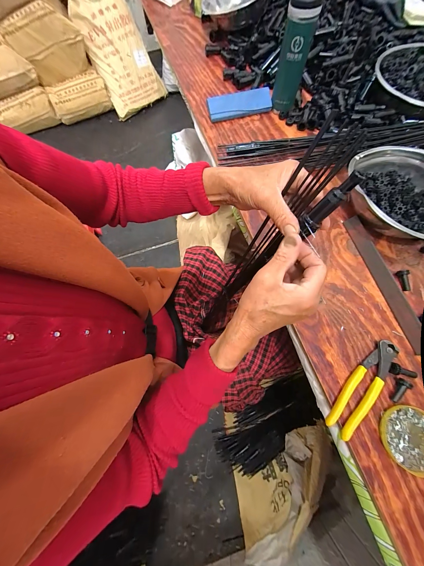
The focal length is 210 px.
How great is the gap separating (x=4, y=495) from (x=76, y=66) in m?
2.56

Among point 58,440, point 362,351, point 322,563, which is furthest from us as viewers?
point 322,563

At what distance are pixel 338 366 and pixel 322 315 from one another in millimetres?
85

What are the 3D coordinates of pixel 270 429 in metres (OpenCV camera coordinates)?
(0.271, 0.675, 0.951)

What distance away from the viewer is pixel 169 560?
0.82m

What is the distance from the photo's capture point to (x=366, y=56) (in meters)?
0.54

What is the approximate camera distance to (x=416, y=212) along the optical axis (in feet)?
1.32

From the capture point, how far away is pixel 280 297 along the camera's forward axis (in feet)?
0.72

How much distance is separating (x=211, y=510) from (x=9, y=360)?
118.5 centimetres

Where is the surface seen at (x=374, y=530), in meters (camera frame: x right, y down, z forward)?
(0.235, 0.358, 0.299)

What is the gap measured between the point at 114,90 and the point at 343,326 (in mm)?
2403

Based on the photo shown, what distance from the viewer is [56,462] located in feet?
0.41

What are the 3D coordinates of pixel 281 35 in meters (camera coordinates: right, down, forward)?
(0.193, -0.682, 0.571)

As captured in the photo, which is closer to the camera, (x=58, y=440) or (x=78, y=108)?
(x=58, y=440)

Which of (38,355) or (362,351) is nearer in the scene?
(38,355)

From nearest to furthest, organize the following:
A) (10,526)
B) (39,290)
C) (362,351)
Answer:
(10,526), (39,290), (362,351)

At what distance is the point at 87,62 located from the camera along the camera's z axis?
1639mm

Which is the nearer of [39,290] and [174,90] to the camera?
[39,290]

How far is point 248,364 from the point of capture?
506 millimetres

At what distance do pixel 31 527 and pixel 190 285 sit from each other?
429mm

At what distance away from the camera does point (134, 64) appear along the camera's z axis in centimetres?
170.7

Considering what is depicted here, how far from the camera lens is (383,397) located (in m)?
0.32

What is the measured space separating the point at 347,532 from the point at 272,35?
169.4 cm
